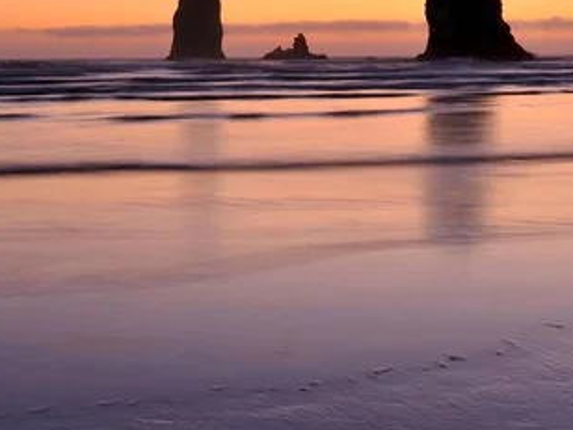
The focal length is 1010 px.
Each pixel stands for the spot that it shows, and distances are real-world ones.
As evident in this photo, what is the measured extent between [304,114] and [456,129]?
20.4ft

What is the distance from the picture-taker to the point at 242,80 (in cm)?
5302

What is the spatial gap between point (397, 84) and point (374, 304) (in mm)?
40328

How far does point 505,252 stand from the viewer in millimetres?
7143

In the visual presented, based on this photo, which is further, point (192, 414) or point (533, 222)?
point (533, 222)

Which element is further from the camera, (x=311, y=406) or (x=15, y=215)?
(x=15, y=215)

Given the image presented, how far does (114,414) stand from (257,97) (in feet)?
100

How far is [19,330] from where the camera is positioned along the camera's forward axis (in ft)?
16.4

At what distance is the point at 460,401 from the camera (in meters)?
4.02

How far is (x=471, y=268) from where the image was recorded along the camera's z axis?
657 centimetres

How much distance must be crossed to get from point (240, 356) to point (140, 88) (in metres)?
38.8

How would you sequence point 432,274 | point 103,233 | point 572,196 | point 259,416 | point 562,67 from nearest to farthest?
point 259,416
point 432,274
point 103,233
point 572,196
point 562,67

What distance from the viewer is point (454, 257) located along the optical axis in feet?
22.8

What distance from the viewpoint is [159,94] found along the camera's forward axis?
36.8 m

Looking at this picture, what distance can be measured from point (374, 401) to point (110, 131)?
50.8 ft

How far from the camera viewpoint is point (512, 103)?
95.0 feet

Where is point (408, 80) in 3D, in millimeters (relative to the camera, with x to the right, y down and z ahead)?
(5963, -6591, 49966)

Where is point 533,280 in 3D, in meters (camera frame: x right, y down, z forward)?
(1.48, 0.39, 6.23)

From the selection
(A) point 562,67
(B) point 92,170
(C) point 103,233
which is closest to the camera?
(C) point 103,233

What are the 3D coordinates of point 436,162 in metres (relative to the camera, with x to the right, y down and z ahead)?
(1.92, -0.68, 13.17)

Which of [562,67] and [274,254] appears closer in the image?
[274,254]

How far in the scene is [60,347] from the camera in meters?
4.72

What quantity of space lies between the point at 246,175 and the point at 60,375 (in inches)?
304
